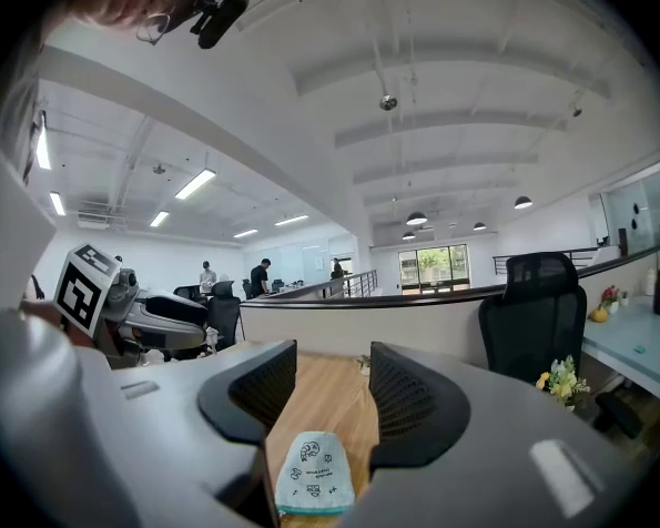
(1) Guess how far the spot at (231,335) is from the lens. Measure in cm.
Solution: roughly 136 cm
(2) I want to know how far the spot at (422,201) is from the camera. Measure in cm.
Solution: roughly 525 cm
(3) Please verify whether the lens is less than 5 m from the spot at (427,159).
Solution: yes
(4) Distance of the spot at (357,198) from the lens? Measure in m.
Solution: roughly 4.97 m
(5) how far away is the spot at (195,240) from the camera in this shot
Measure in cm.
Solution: roughly 512 cm
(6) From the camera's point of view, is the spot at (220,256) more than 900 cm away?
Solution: no
